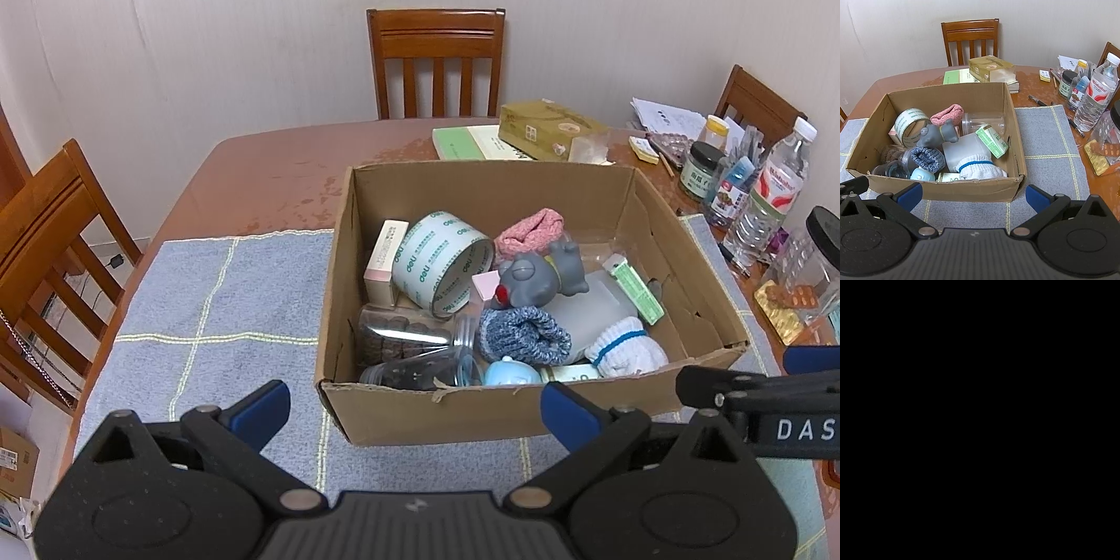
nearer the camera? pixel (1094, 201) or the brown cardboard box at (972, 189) Comparing pixel (1094, 201) and the brown cardboard box at (972, 189), the smaller distance from the camera belongs to pixel (1094, 201).
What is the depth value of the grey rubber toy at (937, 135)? Relative to the camera, the grey rubber toy at (937, 135) sits at a depth of 27.2 cm.
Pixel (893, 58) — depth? From the viewpoint of this photo, pixel (893, 58) is 108.2 cm away.
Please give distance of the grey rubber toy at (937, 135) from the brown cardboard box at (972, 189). Measured point to point, the grey rubber toy at (937, 135) and the brown cardboard box at (972, 189) are 11.7 cm apart.
